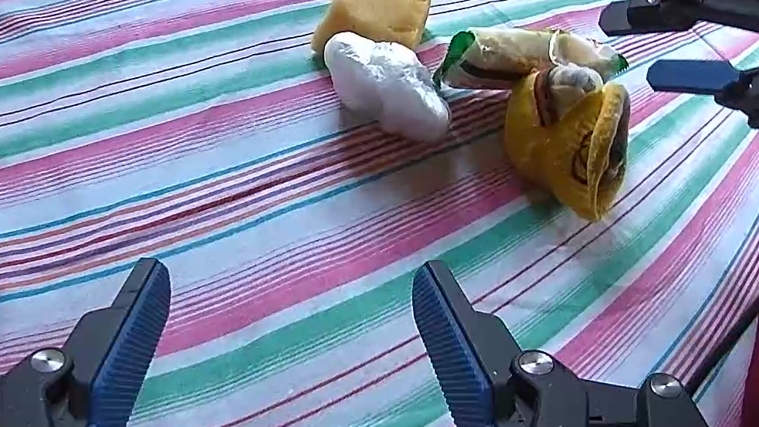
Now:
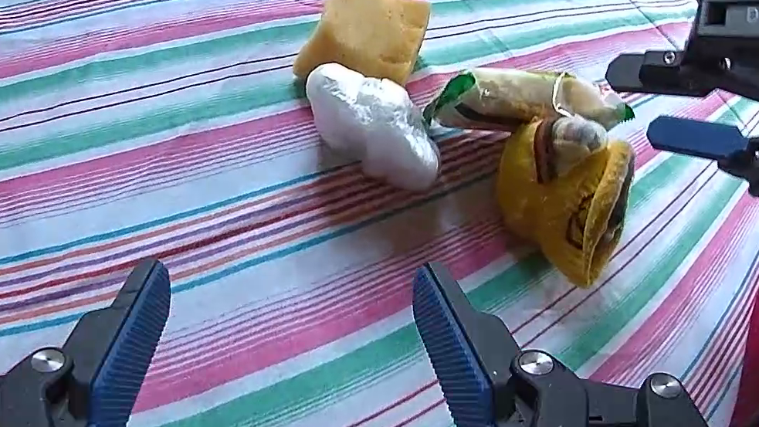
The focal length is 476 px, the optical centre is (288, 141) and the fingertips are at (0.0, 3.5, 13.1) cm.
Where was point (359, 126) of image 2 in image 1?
[374, 84]
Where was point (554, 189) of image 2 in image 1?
[555, 132]
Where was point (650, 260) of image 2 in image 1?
[658, 203]
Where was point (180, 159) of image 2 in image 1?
[214, 126]
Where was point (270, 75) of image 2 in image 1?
[291, 51]
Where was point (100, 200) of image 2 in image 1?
[142, 165]
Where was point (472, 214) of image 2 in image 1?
[484, 163]
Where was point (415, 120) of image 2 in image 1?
[424, 78]
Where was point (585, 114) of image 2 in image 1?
[581, 64]
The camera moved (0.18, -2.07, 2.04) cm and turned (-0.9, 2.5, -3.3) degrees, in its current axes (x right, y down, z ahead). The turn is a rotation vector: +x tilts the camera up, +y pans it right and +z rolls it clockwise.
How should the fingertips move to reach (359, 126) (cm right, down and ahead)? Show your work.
In image 1: (374, 84)
Lens distortion: small
Without the rotation = (374, 84) rotated by (0.9, -2.5, 3.3) degrees = (356, 81)
Shift in y = 81 - 126 = -45 px
Pixels from centre = 81 - 141 = -60 px
Depth = (focal length · move down - pixels from centre · move ahead) / shift = (476 · (-2.07) - (-60) · 2.04) / (-45) = (-985.32 - (-122.4)) / (-45) = -862.92 / (-45) = 19.2 cm
Right of the camera = (x - centre x) · depth / focal length = (359 - 288) · 19.2 / 476 = 2.9 cm
Down from the camera = (y - centre y) · depth / focal length = (126 - 141) · 19.2 / 476 = -0.6 cm
Offset = (right, down, depth) - fingertips = (2.9, -0.6, 19.2) - (0.0, 3.5, 13.1) = (2.9, -4.1, 6.1) cm
Between the fingers? no
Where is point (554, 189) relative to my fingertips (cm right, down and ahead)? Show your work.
In image 1: (555, 132)
Lens distortion: too large to triangulate
Estimated depth ≈ 17.5 cm
Right of the camera ≈ 11.0 cm
Down from the camera ≈ 2.0 cm
Offset = (right, down, depth) - fingertips = (11.0, 2.0, 17.5) - (0.0, 3.5, 13.1) = (11.0, -1.5, 4.4) cm
Between the fingers? no
